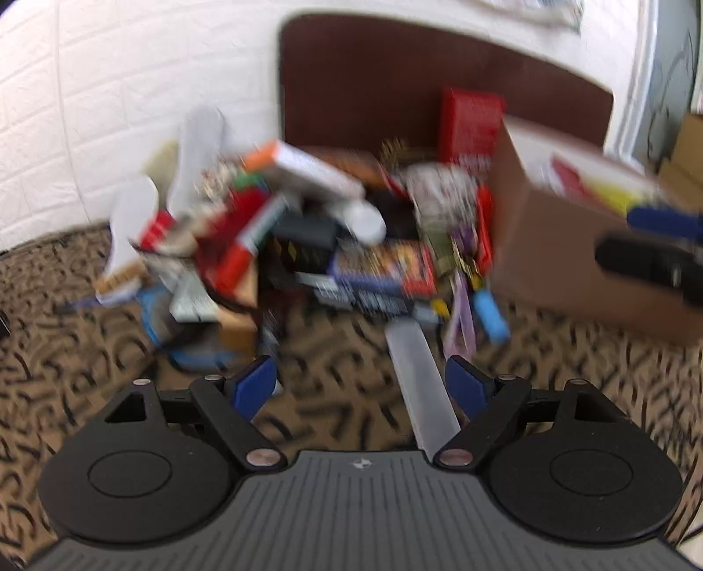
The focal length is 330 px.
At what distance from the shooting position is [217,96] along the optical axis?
319 mm

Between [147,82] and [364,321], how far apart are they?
1.185 ft

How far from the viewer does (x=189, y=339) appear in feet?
0.573

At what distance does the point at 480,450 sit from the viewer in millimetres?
62

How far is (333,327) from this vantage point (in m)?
0.214

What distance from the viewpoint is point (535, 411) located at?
7.9 centimetres

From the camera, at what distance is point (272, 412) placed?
0.164 meters

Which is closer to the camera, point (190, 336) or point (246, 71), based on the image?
point (190, 336)

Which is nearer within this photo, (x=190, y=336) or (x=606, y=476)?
(x=606, y=476)

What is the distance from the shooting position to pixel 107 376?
159 mm

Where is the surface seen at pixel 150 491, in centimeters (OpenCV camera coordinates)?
(-3.9, 3.7, 4.4)

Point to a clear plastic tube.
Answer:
(418, 386)

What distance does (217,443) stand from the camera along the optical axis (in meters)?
0.069

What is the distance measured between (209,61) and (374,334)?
1.186 ft

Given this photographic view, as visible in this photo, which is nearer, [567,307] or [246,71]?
[567,307]

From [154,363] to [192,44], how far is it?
35.0 centimetres

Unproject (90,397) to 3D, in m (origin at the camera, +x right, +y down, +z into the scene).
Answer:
(-0.165, 0.064, 0.143)
